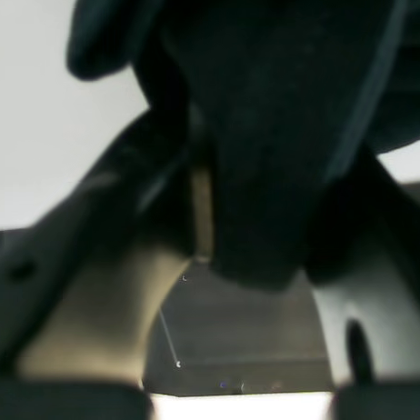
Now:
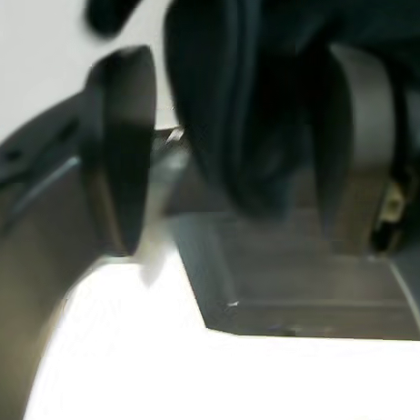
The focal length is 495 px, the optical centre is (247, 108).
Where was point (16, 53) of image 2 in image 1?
out of view
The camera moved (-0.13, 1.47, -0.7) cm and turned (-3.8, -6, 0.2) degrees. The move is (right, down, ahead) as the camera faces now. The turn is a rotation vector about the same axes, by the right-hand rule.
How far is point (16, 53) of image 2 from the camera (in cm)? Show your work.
In image 1: out of view, so can't triangulate
Depth ~ 16.4 cm
